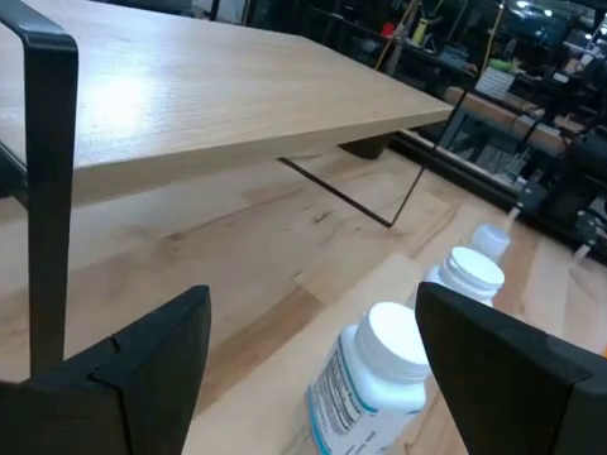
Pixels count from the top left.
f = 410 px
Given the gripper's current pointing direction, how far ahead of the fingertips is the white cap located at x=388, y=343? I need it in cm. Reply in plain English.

The white cap located at x=388, y=343 lies ahead of the gripper tips, along the gripper axis, by 6.3 cm.

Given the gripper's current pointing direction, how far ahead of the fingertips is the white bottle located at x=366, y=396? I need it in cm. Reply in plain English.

The white bottle located at x=366, y=396 lies ahead of the gripper tips, along the gripper axis, by 5.9 cm.

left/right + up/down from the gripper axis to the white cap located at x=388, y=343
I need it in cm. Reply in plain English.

To center the white cap located at x=388, y=343 on the tool axis, the gripper moves 4.2 cm to the right and 5.7 cm down.

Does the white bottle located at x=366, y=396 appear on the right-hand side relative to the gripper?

Yes

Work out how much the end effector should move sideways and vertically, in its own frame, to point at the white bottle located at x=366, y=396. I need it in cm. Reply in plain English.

The in-plane displacement from the gripper axis to the white bottle located at x=366, y=396 amounts to 3.2 cm to the right and 8.4 cm down.

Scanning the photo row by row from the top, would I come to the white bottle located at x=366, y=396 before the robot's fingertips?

No.

